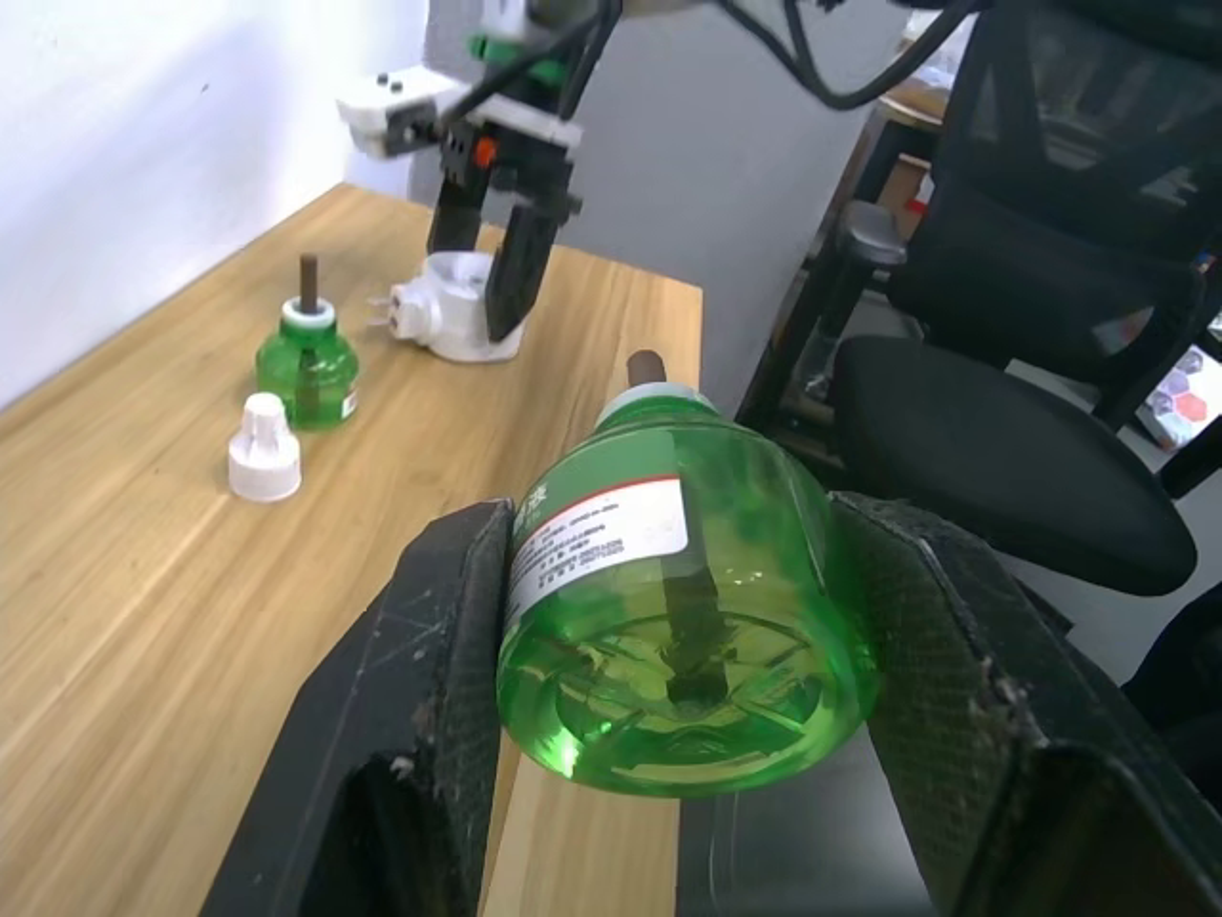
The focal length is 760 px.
To sit at the horizontal centre of the frame, the white cap located at [264, 453] should move right.
If the green bottle were picked up and set down at the white cap located at [264, 453], it would have traveled across the image to the left.
Pushing the white cap located at [264, 453] to the green bottle moves it, in depth from the camera, closer
The way the white cap located at [264, 453] must go, vertically in the frame, to land at the green bottle is down.
